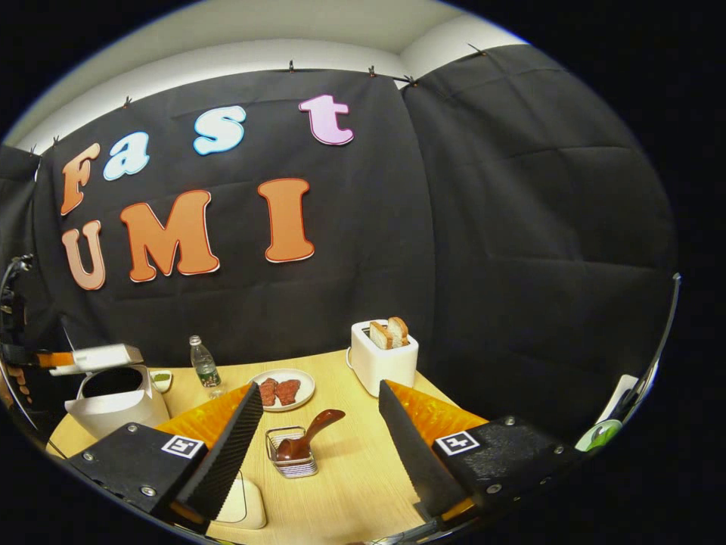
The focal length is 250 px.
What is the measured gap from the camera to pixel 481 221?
0.722 m

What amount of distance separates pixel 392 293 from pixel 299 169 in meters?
0.586

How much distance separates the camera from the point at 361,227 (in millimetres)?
815

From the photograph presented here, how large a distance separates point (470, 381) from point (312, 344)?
62.5 centimetres

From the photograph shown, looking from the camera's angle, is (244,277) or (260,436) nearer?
(260,436)

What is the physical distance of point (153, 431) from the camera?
0.047m

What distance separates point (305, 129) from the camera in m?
0.698

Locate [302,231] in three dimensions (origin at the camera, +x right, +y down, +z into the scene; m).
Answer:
(-0.187, -0.149, 0.741)

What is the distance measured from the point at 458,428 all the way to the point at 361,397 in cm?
52.6

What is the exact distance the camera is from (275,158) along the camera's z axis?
2.211 ft

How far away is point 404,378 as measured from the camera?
1.688 feet

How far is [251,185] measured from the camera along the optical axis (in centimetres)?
65.7

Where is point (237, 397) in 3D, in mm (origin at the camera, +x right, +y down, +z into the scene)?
(-67, 81, 106)

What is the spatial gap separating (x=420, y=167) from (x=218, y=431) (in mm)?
1014

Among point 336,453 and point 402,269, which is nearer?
point 336,453

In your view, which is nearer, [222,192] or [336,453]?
[336,453]

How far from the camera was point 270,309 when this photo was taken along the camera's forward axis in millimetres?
741
